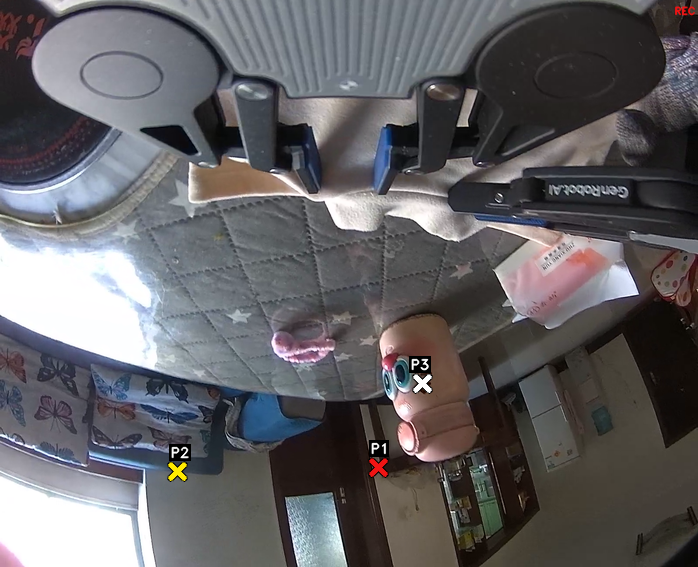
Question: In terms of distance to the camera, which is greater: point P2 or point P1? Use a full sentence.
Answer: In terms of distance to the camera, between point P2 and point P1 the larger belongs to point P1.

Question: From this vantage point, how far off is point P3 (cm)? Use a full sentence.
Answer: The camera depth at point P3 is 29.3 centimetres.

